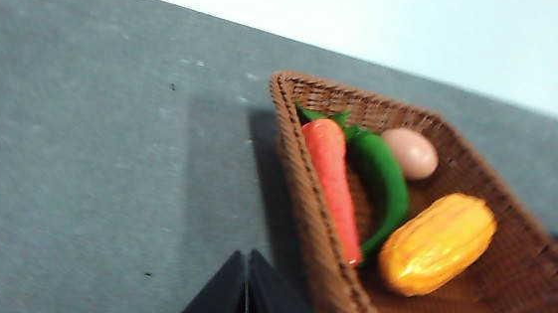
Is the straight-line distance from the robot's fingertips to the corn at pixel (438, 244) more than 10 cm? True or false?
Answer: true
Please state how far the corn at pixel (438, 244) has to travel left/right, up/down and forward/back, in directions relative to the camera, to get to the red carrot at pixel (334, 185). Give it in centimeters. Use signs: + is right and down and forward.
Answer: -5.6, -3.5, 4.6
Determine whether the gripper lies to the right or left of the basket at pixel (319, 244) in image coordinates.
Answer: left
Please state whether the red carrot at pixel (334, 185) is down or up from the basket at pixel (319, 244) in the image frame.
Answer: up
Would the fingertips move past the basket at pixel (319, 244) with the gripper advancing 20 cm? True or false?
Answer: true
